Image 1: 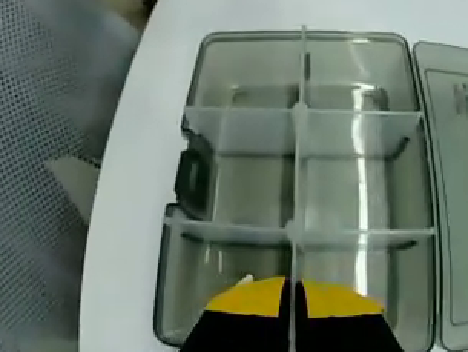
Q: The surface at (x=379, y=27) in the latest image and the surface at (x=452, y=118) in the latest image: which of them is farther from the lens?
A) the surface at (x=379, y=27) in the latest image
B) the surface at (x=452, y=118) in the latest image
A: A
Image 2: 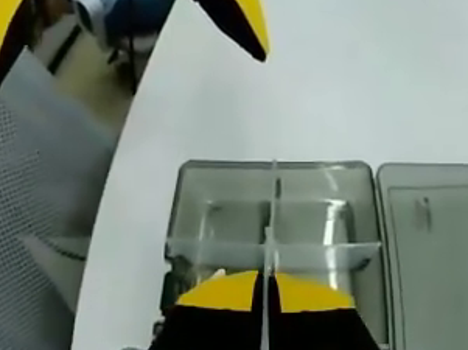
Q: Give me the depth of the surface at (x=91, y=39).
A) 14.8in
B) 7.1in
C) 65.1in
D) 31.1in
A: C
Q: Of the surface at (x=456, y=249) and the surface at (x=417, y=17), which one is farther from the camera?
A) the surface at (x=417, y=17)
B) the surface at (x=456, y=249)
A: A
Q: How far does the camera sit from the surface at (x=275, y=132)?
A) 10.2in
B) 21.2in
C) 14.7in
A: A
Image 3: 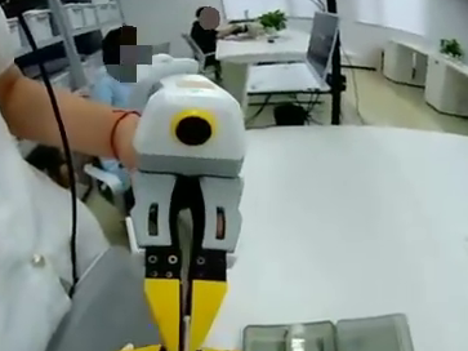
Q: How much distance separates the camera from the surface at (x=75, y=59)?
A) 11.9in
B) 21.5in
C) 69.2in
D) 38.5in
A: C
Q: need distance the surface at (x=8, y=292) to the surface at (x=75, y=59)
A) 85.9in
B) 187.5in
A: A
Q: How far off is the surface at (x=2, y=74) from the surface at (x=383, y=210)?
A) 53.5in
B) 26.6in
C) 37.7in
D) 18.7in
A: B
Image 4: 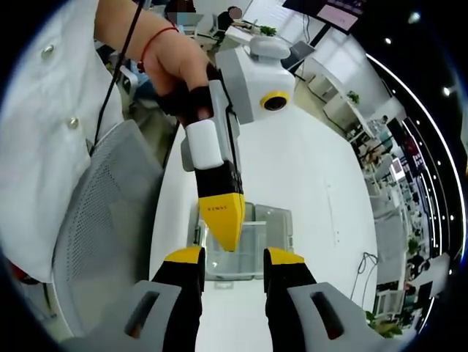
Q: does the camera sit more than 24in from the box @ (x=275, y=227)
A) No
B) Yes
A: A
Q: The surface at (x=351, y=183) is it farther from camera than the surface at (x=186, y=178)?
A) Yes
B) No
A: A
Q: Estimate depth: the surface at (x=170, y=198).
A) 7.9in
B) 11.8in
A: B
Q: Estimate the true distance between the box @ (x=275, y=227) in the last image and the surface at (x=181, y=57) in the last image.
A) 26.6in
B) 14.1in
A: B
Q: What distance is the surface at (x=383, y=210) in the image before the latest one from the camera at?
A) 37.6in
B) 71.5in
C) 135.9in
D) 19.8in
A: D
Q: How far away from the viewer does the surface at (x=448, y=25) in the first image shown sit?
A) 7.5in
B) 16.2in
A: A
